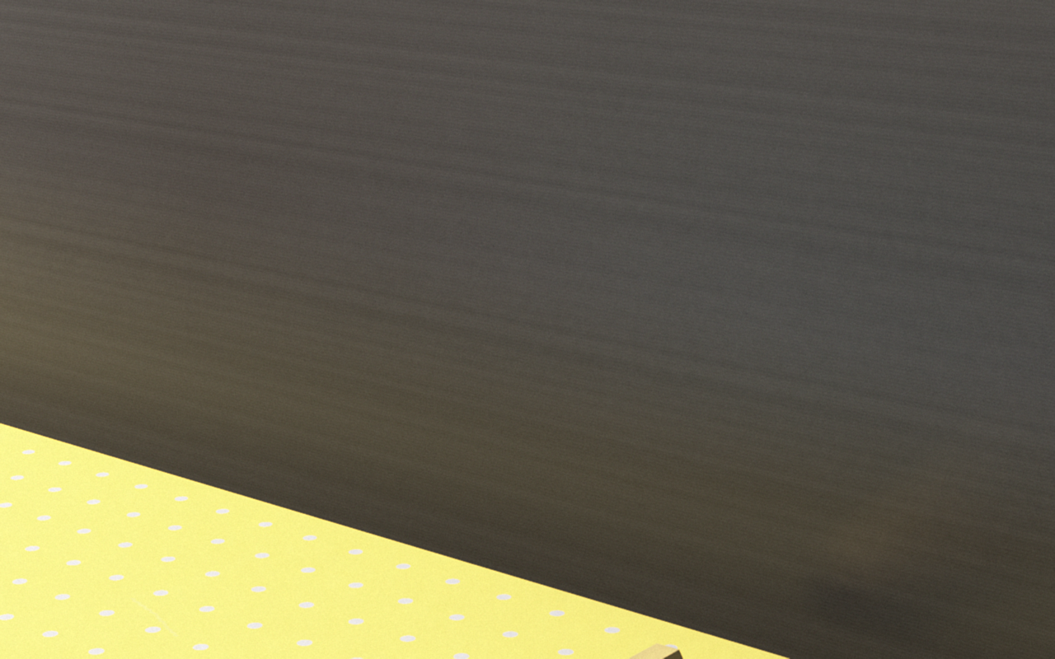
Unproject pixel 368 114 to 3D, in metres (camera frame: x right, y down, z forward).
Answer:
(-0.031, -0.042, 0.457)

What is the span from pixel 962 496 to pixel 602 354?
3.03 inches

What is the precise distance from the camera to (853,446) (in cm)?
39.7

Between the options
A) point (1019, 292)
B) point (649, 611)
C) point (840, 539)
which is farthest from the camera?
point (649, 611)

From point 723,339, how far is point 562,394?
41mm

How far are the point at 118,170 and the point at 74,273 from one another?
3.1cm

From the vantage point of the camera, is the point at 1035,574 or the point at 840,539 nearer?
the point at 1035,574

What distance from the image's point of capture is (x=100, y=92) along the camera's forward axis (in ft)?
1.68

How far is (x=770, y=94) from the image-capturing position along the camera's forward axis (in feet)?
1.29

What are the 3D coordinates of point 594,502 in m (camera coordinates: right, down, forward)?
(0.013, 0.032, 0.439)

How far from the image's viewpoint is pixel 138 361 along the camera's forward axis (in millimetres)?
521

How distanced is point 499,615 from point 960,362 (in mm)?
106

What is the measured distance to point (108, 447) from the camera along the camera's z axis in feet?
1.75

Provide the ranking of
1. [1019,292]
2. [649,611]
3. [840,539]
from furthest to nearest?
[649,611], [840,539], [1019,292]

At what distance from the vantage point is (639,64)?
0.41 m

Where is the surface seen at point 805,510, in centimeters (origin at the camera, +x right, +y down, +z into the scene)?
(4.8, 3.1, 40.7)

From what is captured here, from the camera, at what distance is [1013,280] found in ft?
1.21

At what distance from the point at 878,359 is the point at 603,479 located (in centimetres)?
6.8

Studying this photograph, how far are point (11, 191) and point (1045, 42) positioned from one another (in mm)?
269

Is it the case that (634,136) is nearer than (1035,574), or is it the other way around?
(1035,574)

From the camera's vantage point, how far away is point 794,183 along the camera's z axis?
1.292ft

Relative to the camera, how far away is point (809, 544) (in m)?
0.41

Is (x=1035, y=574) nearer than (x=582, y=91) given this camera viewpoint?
Yes
